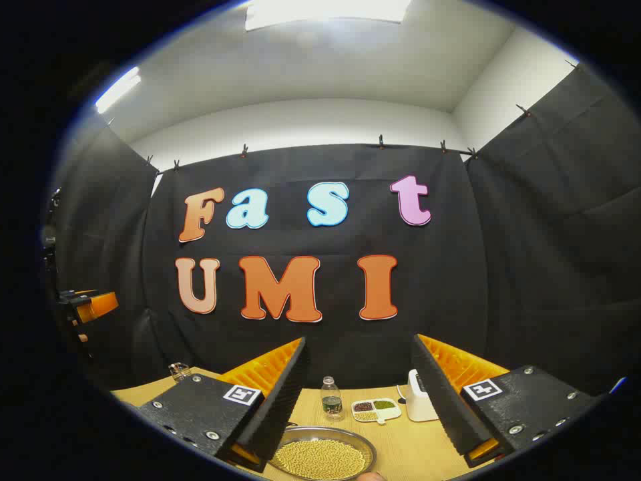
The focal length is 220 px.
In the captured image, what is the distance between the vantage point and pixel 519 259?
2.009 feet

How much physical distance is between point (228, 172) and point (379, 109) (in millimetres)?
2045

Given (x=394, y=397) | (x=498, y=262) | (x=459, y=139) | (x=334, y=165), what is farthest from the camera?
(x=459, y=139)

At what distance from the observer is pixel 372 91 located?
195.4 cm

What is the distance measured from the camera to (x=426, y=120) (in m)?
1.972

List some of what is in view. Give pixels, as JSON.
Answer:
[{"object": "bean-filled pot", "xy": [322, 457]}]

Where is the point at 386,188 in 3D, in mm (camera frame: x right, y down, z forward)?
(317, -290, 978)

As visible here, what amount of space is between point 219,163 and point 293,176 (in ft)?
1.614

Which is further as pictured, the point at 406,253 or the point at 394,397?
the point at 406,253

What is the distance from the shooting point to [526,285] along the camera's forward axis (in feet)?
1.792

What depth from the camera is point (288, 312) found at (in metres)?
0.829

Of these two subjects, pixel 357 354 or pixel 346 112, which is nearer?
pixel 357 354

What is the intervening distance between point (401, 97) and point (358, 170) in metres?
2.041

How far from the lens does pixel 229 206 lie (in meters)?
0.979

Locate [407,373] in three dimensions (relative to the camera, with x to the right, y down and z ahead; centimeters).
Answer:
(35.4, 66.8, 71.2)

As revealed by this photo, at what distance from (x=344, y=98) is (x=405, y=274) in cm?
257.6

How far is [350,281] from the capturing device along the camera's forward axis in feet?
2.798

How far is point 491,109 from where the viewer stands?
3.893 feet
